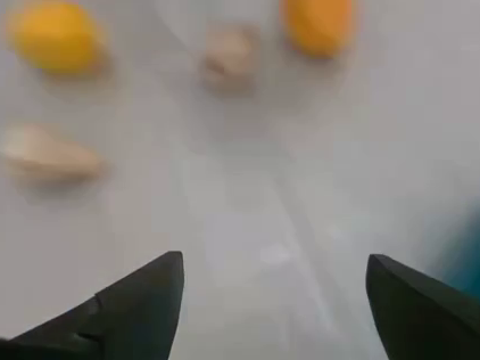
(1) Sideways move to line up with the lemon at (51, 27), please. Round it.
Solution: 15cm left
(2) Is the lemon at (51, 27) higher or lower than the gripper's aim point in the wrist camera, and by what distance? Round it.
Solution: 8cm up
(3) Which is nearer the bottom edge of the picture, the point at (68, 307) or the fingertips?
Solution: the point at (68, 307)
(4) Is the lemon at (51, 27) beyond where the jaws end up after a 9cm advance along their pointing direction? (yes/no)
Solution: yes
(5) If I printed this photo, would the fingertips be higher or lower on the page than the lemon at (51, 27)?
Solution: lower
